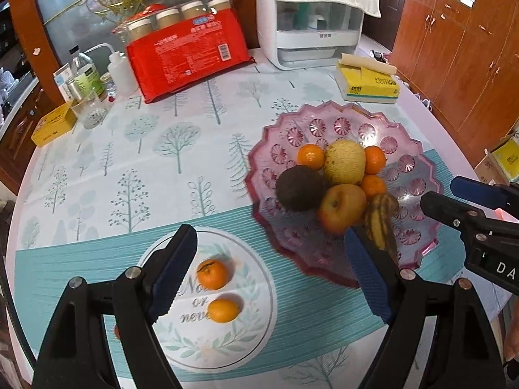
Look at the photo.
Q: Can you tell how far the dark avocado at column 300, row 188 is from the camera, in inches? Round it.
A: 10 in.
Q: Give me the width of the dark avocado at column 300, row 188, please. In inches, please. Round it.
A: 2 in.
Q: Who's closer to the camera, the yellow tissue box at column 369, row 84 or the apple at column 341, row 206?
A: The apple.
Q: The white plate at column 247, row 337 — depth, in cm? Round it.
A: 21 cm.
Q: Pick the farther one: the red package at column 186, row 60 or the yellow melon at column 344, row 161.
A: The red package.
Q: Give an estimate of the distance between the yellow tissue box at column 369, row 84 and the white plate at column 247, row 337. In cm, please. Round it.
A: 50 cm.
